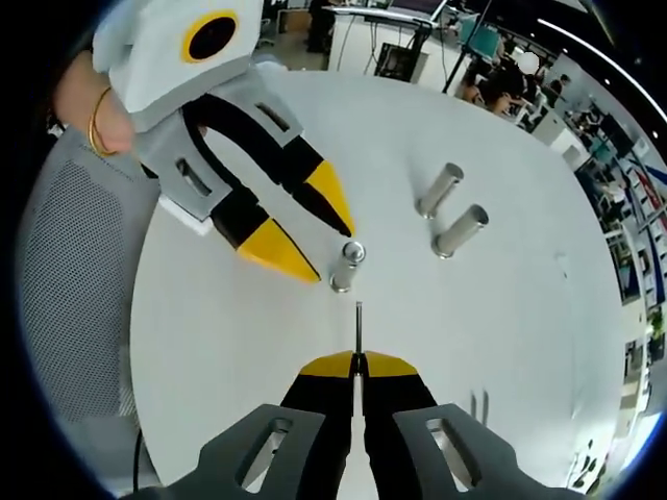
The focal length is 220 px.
Q1. Give the range difference of point 290,324 relative to point 285,145.
[A] 5.1 cm
[B] 3.4 cm
A1. [A]

Q2. Give the range difference of point 412,75 relative to point 266,116.
[A] 132.0 cm
[B] 89.2 cm
A2. [A]

Q3. Give the range difference of point 444,154 relative to point 189,389.
[A] 15.6 cm
[B] 7.1 cm
A3. [A]

Q4. From the camera, how far is point 447,366?
[A] 9.6 cm
[B] 16.0 cm
A4. [B]

